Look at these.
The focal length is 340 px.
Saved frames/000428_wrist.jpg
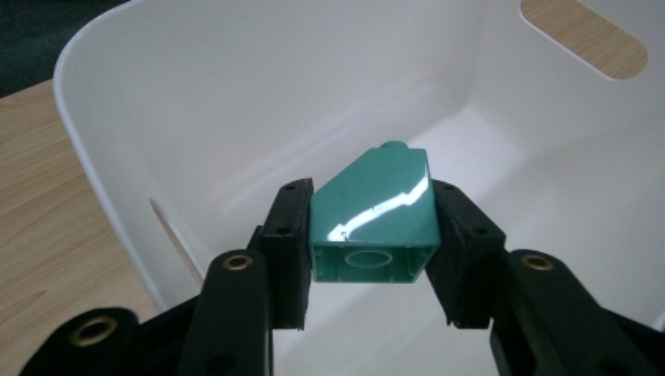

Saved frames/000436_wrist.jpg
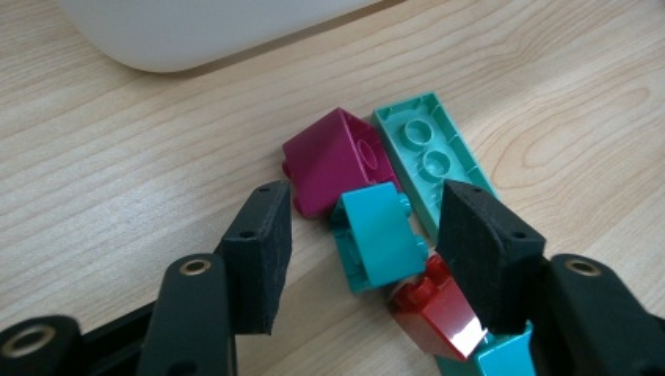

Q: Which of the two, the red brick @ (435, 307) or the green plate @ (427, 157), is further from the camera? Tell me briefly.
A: The farther one is the green plate.
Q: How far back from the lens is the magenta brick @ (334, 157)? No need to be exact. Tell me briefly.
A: 121 millimetres or so.
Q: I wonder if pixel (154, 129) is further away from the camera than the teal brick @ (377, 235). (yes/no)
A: yes
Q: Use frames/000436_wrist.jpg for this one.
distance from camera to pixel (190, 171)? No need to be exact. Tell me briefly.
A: 139 millimetres.
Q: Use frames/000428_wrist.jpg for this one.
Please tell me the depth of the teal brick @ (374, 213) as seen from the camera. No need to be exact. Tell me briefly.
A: 91 millimetres, roughly.
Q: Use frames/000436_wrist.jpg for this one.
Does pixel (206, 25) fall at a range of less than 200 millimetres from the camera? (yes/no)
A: yes
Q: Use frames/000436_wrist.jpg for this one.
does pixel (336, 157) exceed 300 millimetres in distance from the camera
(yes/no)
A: no
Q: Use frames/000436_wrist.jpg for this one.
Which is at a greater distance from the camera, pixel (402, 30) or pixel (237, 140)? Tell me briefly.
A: Pixel (402, 30), I'd say.
